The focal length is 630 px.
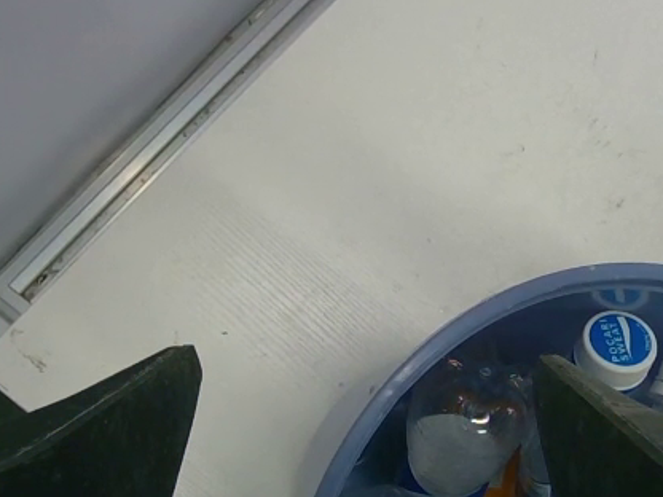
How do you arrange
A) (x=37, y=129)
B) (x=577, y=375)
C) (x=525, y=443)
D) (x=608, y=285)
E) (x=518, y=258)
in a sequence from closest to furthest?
(x=577, y=375) < (x=608, y=285) < (x=525, y=443) < (x=37, y=129) < (x=518, y=258)

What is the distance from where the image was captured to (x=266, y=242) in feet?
1.544

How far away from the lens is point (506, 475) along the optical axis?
31.1cm

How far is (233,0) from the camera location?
504 millimetres

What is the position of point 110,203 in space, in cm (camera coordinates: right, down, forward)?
(-16.3, -3.3, 48.3)

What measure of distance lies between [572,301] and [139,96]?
0.369 metres

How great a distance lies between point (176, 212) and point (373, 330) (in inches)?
6.61

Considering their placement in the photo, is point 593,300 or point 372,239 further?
point 372,239

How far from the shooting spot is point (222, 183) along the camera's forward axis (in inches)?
18.75

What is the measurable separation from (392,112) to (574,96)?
16.1cm

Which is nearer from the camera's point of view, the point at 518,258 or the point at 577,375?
the point at 577,375

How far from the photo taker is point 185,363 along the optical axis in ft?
0.473

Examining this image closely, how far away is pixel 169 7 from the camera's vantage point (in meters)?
0.442

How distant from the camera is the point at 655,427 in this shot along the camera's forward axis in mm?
92

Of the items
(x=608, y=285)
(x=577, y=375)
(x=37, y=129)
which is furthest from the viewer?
(x=37, y=129)

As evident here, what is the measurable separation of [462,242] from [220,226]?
0.608ft

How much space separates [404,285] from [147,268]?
0.187 meters

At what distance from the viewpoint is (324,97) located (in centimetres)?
50.0

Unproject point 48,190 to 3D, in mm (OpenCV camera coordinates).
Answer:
(-201, -41, 467)

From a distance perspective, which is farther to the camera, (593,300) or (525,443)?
(525,443)

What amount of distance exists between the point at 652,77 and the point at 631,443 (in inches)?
21.44

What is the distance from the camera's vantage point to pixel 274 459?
17.25 inches

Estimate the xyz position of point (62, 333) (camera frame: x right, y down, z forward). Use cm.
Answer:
(-18.3, 5.9, 44.0)
